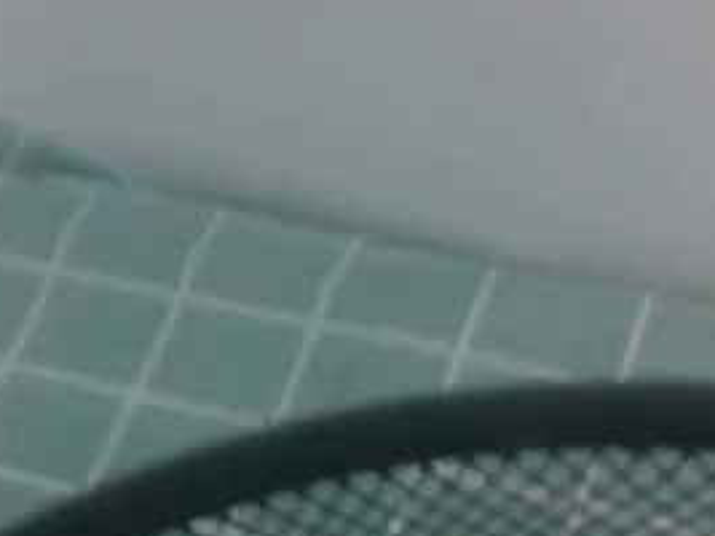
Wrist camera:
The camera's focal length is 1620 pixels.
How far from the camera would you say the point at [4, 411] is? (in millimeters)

Depth: 566 mm.

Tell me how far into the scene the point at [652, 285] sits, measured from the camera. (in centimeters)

It's 51.6 cm away.

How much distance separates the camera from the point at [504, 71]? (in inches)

Somewhere near 18.8 in.

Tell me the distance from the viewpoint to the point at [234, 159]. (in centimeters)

Approximately 55.0 cm.

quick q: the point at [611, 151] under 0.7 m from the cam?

yes

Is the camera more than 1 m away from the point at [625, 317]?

no

